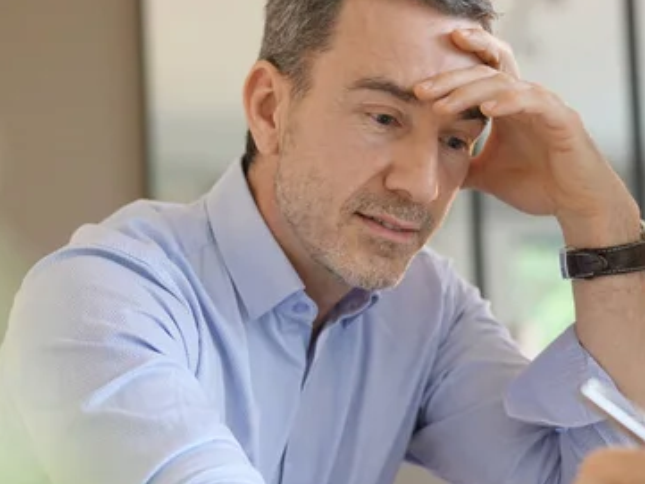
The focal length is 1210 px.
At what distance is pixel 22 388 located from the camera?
100 cm

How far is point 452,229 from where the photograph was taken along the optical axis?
11.0ft

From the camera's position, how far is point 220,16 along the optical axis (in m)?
3.50

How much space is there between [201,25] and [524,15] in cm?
92

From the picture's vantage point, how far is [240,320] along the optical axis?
126cm

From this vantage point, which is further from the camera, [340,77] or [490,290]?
[490,290]

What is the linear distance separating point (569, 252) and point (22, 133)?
2.35m

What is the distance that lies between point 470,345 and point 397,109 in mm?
336

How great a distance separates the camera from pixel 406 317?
1.44 meters

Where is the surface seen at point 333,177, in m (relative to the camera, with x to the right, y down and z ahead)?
(0.01, -0.07, 1.33)

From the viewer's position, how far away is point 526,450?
4.59ft

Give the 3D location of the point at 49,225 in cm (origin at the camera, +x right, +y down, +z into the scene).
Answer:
(-78, -5, 343)

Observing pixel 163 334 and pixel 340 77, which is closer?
pixel 163 334

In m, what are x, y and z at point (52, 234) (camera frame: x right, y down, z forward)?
(-0.77, -0.02, 3.43)

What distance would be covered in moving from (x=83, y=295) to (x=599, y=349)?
62cm

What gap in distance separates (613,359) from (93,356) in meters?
0.65

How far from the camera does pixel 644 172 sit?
11.2ft

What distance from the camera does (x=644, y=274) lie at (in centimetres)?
140

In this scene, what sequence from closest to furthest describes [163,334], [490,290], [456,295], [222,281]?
[163,334], [222,281], [456,295], [490,290]

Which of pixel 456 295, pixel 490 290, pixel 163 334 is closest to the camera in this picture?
pixel 163 334

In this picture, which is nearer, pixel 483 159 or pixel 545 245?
pixel 483 159

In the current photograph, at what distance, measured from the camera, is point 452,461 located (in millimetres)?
1446

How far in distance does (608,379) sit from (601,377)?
0.01m
